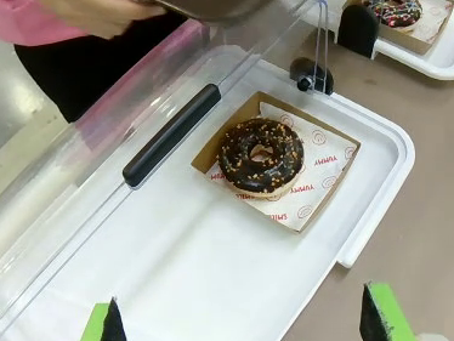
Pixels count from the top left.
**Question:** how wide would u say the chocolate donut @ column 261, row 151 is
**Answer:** About 91 mm, judging by the image.

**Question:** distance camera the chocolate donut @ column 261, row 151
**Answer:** 482 mm, roughly.

